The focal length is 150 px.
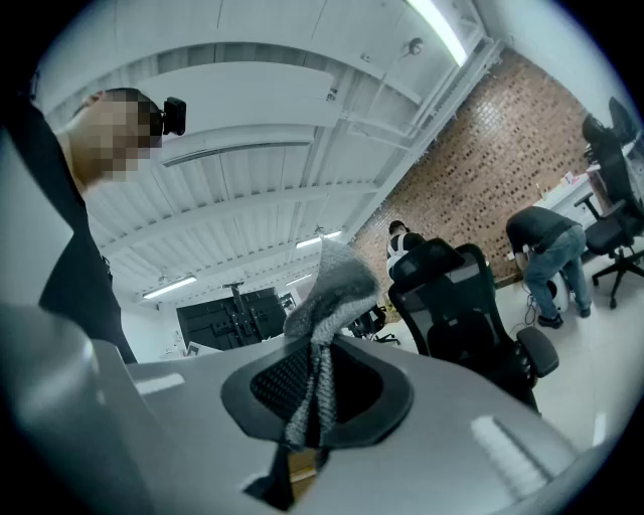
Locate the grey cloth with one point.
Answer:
(327, 286)

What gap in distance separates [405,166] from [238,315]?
342.3cm

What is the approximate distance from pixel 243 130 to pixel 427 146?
267.8cm

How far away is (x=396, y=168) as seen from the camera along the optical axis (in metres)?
2.486

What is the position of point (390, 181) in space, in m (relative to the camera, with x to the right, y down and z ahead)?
(1.365, -1.524, 2.718)

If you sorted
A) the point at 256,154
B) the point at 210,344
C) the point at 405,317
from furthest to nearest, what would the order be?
the point at 256,154 → the point at 210,344 → the point at 405,317

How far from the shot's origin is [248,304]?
1639 millimetres

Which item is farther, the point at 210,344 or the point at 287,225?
the point at 287,225

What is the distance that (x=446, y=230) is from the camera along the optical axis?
83.84 inches

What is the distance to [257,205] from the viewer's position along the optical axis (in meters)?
2.020

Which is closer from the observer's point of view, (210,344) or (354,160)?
(210,344)

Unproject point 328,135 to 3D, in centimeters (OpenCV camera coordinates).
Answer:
(7.4, -158.3, 165.8)

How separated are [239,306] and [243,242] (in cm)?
175.2

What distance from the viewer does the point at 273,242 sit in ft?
11.306

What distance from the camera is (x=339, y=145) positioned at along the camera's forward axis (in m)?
1.875

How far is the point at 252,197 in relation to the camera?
198.3cm

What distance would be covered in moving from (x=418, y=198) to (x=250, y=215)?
2.953m

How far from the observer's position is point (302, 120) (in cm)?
106.8
